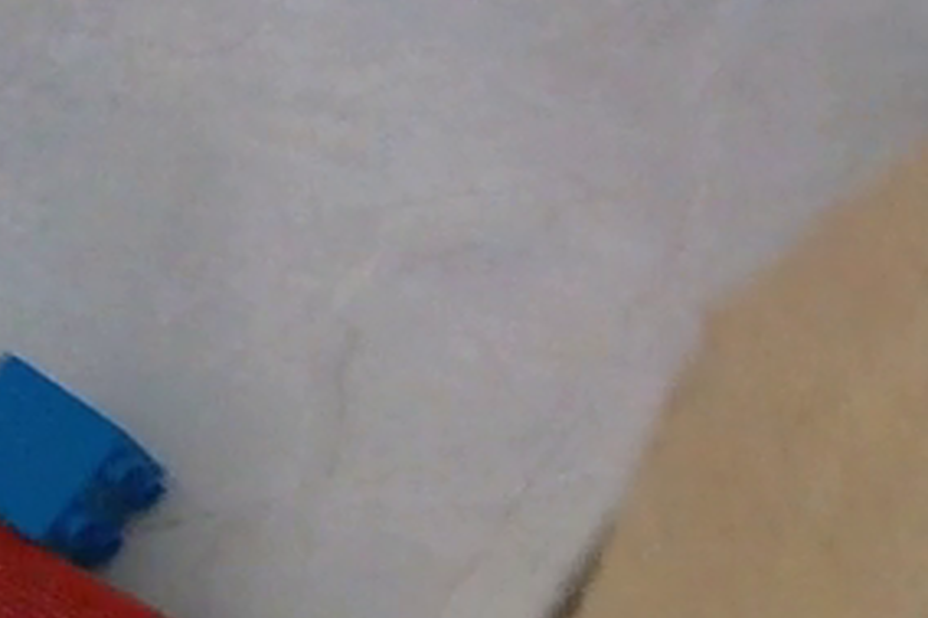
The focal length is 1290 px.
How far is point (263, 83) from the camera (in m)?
0.375
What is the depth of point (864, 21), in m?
0.387
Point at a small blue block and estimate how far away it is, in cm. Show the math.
Pixel: (27, 446)
Edges: (4, 518), (90, 410)
Apparent size = sqrt((90 - 4)^2 + (518 - 410)^2) = 138 px
True size ≈ 3.0 cm
Distance = focal length * true size / apparent size = 1290 * 3.0 / 138 = 28.0 cm
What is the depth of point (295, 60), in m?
0.378
